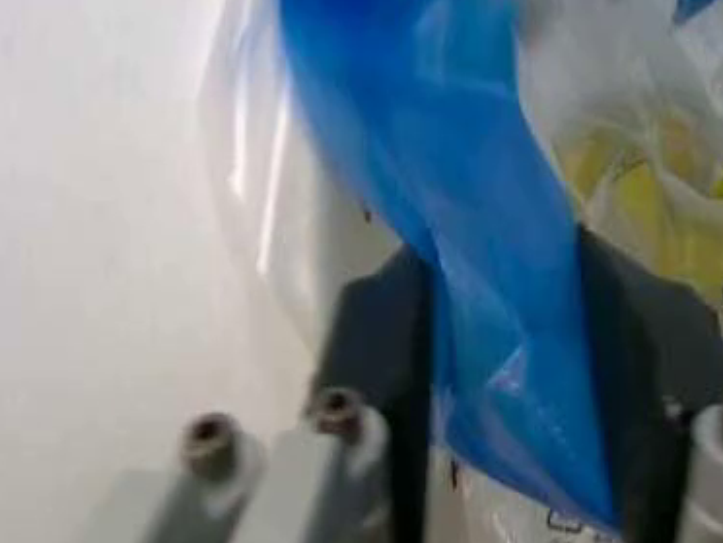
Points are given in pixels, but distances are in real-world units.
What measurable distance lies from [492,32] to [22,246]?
239 mm

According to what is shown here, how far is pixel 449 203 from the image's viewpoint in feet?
0.421

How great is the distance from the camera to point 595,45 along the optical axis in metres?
0.282

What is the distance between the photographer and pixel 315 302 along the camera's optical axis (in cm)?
24.5

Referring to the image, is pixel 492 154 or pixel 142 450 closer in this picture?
pixel 492 154

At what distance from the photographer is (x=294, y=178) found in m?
0.240

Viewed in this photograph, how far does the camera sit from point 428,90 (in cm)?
12.8

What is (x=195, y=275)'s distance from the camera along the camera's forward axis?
307 millimetres

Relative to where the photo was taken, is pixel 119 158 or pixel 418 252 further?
pixel 119 158

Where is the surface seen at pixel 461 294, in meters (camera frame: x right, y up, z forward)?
(0.021, -0.004, 0.129)

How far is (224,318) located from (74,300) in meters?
0.064

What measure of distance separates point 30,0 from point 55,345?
111mm

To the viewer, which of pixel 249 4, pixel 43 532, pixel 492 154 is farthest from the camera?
pixel 43 532

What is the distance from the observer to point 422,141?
129 mm

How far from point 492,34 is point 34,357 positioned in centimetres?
25.5

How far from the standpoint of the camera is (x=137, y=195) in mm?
296

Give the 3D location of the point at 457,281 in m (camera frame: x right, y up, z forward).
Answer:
(0.020, -0.001, 0.128)

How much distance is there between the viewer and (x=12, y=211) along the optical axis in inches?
11.46

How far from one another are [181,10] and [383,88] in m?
0.180

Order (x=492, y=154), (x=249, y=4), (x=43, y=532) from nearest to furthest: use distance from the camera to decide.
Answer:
(x=492, y=154) < (x=249, y=4) < (x=43, y=532)

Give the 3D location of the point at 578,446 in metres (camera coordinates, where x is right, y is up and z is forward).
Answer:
(0.045, -0.027, 0.125)

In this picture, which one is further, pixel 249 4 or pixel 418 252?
pixel 249 4

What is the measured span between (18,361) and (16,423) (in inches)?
0.91
